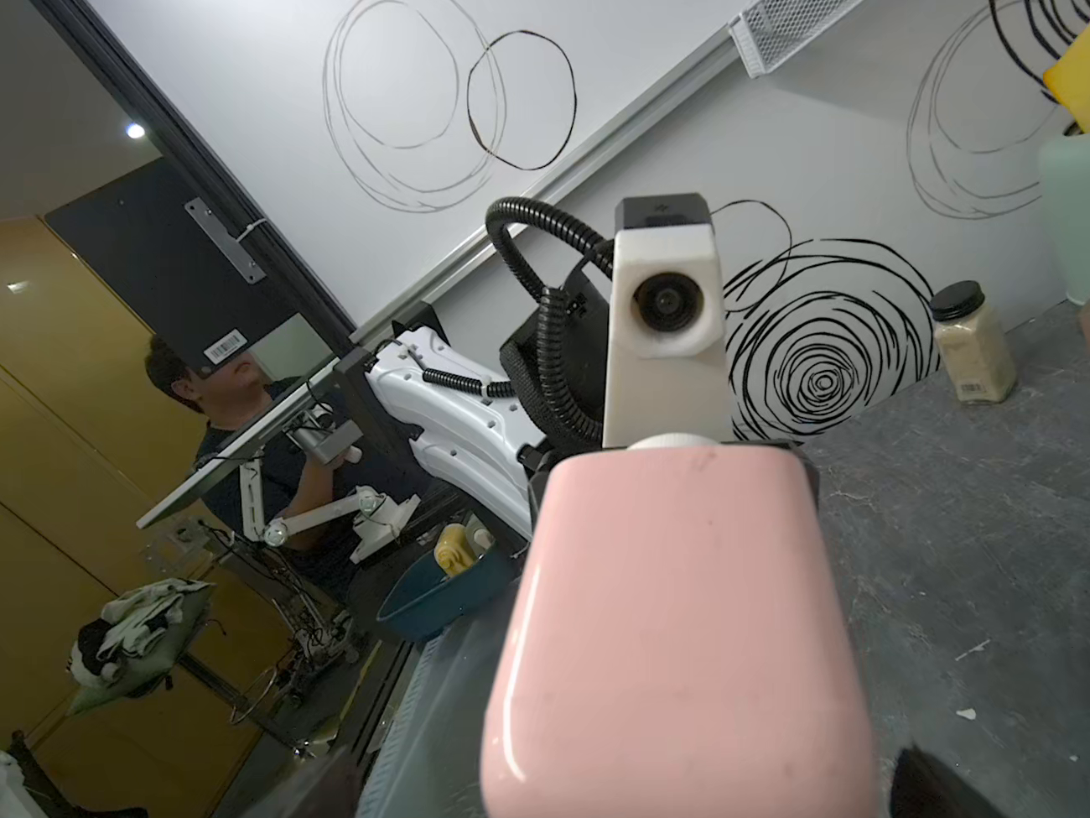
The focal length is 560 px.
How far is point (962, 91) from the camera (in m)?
0.576
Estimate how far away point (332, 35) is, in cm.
57.4
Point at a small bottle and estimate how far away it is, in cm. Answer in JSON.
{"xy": [968, 333], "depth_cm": 50.9}
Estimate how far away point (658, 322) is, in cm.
17.5
